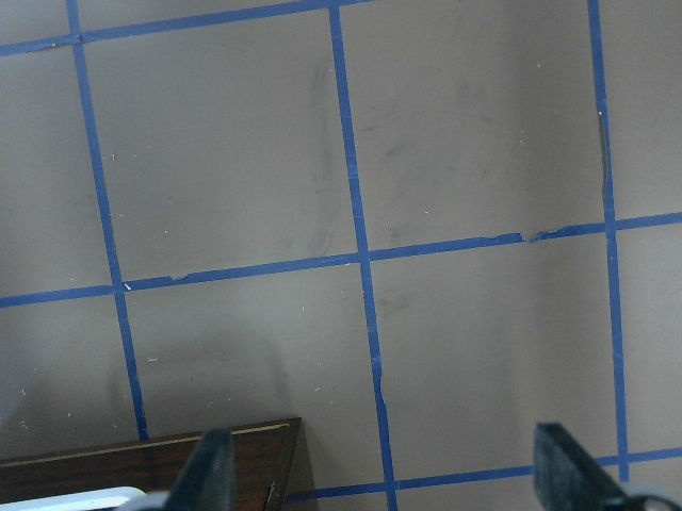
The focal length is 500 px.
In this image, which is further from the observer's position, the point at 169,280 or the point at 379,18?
the point at 169,280

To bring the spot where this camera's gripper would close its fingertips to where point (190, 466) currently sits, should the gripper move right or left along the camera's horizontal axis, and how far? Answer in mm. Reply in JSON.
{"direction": "left", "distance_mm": 50}

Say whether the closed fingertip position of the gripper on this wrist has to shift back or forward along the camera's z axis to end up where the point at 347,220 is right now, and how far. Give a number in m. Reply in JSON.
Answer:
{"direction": "forward", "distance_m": 0.317}

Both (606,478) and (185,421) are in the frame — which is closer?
(606,478)

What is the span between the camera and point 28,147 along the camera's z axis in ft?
1.552

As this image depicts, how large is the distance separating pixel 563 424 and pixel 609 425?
4.6 centimetres

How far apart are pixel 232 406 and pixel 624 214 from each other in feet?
1.404

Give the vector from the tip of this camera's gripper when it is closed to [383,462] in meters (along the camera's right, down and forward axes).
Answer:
(0.029, 0.152, 0.345)

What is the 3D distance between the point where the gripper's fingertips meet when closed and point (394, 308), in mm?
329

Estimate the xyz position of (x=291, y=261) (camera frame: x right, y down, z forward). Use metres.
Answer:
(-0.050, 0.004, 0.483)

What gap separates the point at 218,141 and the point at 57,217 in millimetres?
176

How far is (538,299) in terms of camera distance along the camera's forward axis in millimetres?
484

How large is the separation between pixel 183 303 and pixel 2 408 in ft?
0.725

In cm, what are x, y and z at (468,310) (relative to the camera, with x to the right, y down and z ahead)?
(12.4, 5.2, 48.6)

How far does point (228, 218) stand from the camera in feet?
1.570

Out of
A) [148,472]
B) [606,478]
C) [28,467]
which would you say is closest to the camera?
[606,478]

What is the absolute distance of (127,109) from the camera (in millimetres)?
467

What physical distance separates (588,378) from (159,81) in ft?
1.664

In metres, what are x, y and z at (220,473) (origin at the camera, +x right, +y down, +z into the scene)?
(-0.032, 0.057, 0.130)

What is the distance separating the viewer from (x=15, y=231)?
1.584ft

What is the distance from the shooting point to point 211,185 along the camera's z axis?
1.558 ft

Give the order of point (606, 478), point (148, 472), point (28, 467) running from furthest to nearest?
point (28, 467)
point (148, 472)
point (606, 478)

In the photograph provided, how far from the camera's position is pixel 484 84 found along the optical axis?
461 mm

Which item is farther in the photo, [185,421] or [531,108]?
[185,421]

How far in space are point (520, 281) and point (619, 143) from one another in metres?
0.159

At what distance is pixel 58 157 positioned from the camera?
0.474m

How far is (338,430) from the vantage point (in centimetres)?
50.2
